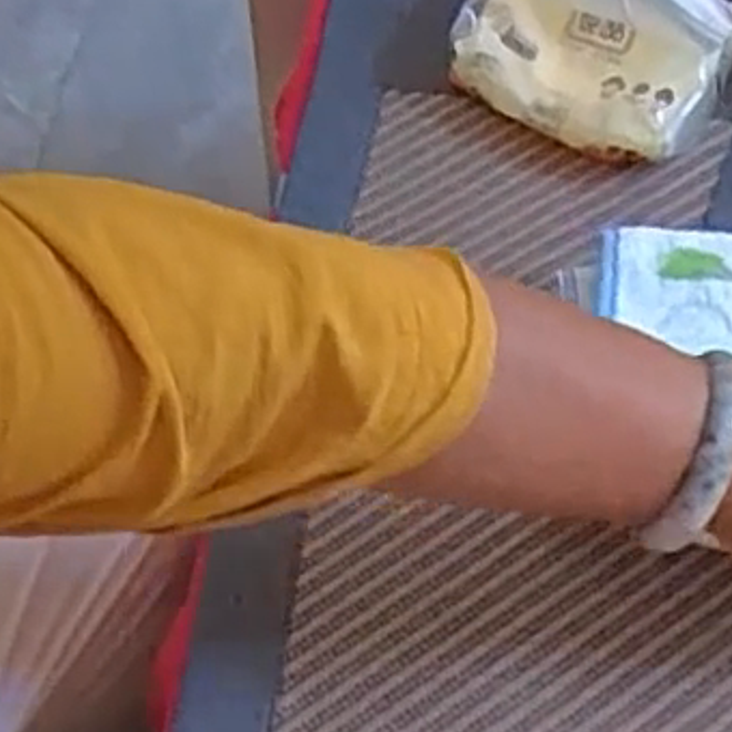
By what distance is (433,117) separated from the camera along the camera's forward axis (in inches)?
26.62

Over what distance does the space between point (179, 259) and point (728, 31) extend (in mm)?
398

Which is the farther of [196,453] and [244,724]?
[244,724]

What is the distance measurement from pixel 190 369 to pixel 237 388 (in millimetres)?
17

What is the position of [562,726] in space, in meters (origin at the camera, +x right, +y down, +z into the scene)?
(0.078, 0.144, 0.519)

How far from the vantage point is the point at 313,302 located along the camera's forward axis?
1.115ft

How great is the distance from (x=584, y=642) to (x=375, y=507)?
103mm

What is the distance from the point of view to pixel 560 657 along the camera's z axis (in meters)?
0.531

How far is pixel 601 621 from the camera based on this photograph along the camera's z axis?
537mm

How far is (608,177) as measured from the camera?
0.654 metres

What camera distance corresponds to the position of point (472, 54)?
2.150 feet

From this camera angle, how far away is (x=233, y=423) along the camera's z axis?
346mm

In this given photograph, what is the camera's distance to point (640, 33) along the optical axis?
2.103 feet

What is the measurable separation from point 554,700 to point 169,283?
0.282 meters

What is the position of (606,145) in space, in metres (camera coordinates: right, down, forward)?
(0.118, -0.109, 0.638)

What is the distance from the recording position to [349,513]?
55.8 cm

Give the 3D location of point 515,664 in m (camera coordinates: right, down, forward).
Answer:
(0.061, 0.121, 0.529)

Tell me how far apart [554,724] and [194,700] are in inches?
5.76

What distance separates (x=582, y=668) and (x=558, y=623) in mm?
20
